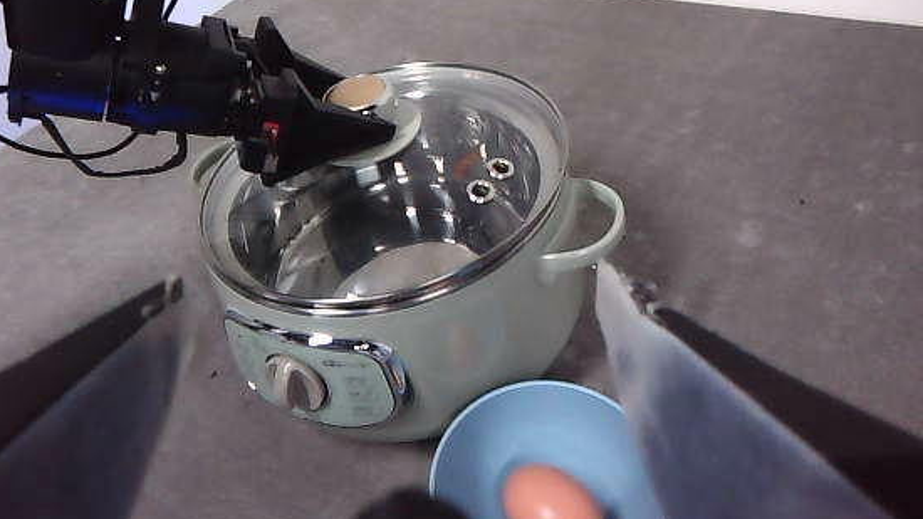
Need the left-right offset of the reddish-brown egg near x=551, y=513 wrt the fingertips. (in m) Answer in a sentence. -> Measured left/right from the fingertips, the reddish-brown egg near x=551, y=513 sits 0.078 metres right.
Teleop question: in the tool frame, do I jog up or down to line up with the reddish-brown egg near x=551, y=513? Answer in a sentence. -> For pointing at the reddish-brown egg near x=551, y=513, the required vertical shift in the end effector's frame is down.
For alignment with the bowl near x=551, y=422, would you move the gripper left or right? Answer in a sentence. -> In the photo, the bowl near x=551, y=422 is found to the right of the gripper.
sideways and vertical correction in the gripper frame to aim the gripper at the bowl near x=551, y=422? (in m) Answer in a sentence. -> The in-plane displacement from the gripper axis to the bowl near x=551, y=422 amounts to 0.087 metres right and 0.227 metres down.
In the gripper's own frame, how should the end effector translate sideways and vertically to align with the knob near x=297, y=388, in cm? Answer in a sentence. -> To line the gripper up with the knob near x=297, y=388 in its own frame, it should move 5.6 centimetres left and 20.4 centimetres down.
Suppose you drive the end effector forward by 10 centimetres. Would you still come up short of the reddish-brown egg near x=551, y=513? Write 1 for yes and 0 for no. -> 1
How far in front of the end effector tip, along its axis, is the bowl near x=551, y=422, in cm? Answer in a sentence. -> Along the gripper's pointing direction, the bowl near x=551, y=422 lies ahead of the fingertips by 23.0 centimetres.
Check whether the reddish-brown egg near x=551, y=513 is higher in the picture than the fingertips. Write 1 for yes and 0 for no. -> 0.
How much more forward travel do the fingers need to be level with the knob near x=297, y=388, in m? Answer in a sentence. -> Along the gripper's pointing direction, the knob near x=297, y=388 lies ahead of the fingertips by 0.230 metres.
